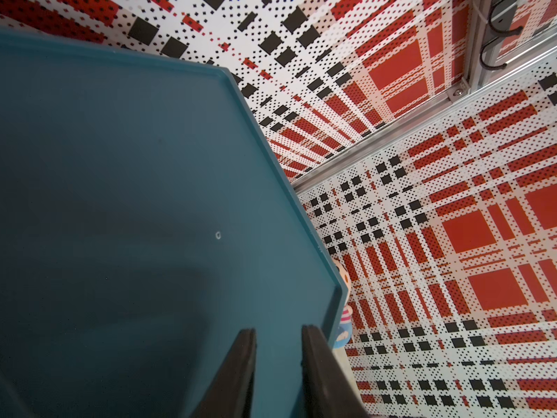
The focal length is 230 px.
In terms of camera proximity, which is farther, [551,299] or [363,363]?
[363,363]

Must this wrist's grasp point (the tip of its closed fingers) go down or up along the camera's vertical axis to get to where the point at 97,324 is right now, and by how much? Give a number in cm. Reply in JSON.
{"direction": "up", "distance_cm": 1.9}

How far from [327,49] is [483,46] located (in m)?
0.224

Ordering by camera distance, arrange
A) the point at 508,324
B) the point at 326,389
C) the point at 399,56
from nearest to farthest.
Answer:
the point at 326,389, the point at 399,56, the point at 508,324

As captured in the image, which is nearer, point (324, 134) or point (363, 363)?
point (324, 134)

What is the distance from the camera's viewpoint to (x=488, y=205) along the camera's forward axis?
478mm

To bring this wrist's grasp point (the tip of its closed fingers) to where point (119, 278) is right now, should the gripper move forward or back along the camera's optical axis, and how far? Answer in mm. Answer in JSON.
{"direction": "back", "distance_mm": 22}

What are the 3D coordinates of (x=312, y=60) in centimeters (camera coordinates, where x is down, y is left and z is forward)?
(-18.2, -4.3, 30.4)

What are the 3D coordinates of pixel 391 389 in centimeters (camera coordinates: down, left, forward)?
(41.8, -27.8, 58.7)

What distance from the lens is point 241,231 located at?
0.130 metres

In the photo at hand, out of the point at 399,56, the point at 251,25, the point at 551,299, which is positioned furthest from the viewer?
the point at 551,299

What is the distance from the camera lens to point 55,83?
0.087 metres

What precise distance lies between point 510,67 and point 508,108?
0.067m

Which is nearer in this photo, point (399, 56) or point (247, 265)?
point (247, 265)

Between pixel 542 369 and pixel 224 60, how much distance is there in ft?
2.363

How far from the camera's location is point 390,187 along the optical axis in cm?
57.8

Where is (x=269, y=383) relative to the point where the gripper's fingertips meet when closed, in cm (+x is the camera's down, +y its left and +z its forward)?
(2.3, 0.3, 0.9)

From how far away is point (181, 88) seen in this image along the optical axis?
0.452 feet

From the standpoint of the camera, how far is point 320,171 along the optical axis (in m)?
0.644

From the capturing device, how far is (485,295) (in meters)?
0.483

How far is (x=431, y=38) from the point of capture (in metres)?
0.334

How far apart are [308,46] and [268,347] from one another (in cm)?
30.3

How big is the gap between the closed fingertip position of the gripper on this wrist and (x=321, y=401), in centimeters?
3.8

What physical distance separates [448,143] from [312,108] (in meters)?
0.328

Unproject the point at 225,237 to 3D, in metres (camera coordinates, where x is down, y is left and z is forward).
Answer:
(0.013, 0.027, 0.117)

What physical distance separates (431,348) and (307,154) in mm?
501

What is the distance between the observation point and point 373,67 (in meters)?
0.353
